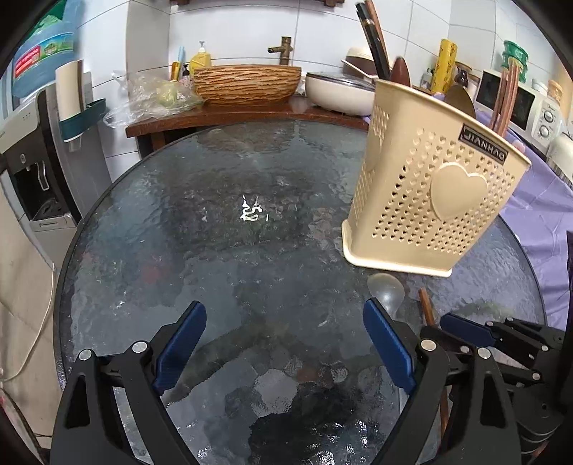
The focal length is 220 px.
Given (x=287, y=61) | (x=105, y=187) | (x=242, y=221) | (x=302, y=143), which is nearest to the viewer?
(x=242, y=221)

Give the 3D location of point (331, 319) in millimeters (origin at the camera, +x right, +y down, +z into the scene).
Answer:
(35, 61, 160)

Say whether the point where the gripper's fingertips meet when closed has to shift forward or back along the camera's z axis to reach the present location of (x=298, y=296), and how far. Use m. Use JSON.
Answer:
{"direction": "forward", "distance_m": 0.042}

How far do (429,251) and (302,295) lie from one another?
0.124 m

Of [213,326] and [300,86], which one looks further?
[300,86]

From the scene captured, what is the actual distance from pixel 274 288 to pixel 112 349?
0.487ft

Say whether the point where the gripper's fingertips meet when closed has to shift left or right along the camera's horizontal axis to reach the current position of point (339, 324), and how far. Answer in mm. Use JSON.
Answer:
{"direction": "right", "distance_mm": 41}

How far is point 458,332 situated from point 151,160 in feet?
1.585

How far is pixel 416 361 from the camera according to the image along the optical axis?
0.204 feet

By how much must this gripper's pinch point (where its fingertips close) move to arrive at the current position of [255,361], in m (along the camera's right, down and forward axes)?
(-0.021, 0.048, 0.003)

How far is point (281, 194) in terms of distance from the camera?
0.269 metres

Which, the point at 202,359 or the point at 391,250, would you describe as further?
the point at 391,250

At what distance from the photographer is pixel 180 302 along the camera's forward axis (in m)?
0.157

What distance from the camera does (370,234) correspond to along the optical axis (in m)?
0.170

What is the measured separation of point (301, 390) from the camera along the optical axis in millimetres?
121

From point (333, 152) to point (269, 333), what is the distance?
0.345 meters

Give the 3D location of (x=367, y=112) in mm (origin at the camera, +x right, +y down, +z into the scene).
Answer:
(273, -432, 610)

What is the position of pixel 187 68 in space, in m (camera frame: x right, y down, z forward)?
(-0.422, -0.737, 0.653)

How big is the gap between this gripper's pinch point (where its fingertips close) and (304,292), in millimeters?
48

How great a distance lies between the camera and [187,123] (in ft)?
1.762

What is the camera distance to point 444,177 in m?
0.116

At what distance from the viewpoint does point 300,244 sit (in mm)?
212

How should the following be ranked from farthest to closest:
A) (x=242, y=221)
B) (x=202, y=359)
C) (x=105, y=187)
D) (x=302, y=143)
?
(x=105, y=187), (x=302, y=143), (x=242, y=221), (x=202, y=359)

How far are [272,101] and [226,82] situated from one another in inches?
6.61

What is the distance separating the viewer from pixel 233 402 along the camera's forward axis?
111 millimetres

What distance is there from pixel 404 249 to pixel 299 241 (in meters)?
0.100

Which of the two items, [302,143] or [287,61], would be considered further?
[287,61]
